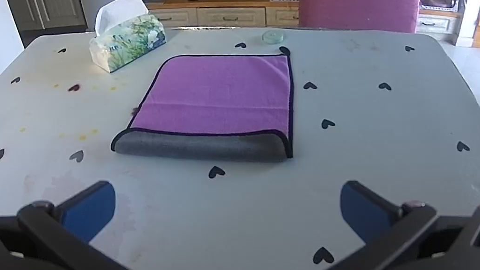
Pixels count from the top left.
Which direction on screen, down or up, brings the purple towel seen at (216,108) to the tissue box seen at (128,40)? Up.
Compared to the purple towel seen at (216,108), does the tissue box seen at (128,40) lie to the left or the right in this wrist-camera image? Left.
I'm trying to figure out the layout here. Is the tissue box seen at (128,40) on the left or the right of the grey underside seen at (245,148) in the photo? Left.
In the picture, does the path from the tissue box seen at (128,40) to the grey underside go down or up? Down.
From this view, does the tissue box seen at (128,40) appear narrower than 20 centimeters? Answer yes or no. Yes.
